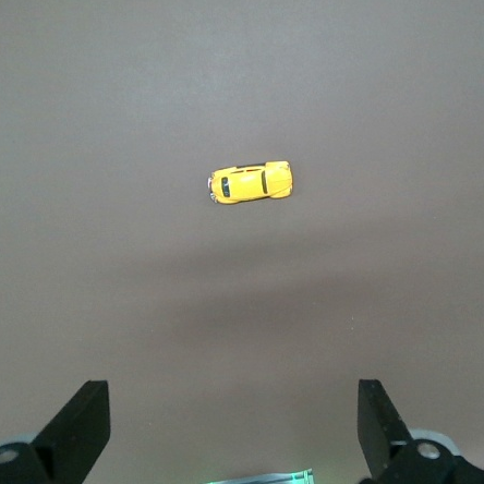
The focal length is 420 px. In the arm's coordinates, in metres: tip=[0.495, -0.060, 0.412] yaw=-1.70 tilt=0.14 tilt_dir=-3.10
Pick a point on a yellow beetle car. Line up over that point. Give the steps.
Yellow beetle car: pixel (232, 184)
Where the gripper would land: (246, 203)
Offset right in the picture: about -0.016 m
Offset up in the picture: about 0.029 m
Picture right, in the arm's axes = (cos(yaw), sin(yaw)) = (cos(-1.70), sin(-1.70)) = (-0.129, -0.992)
Picture up, in the arm's axes = (-sin(yaw), cos(yaw)) = (0.992, -0.129)
Move = offset right * picture right + offset up * picture up = -0.016 * (-0.129, -0.992) + 0.029 * (0.992, -0.129) = (0.031, 0.012) m
New position = tip + move = (0.495, -0.060) + (0.031, 0.012) = (0.526, -0.048) m
Length of the move = sqrt(0.031^2 + 0.012^2) = 0.033 m
Already lined up (within 0.02 m)? 0.033 >= 0.02, so no
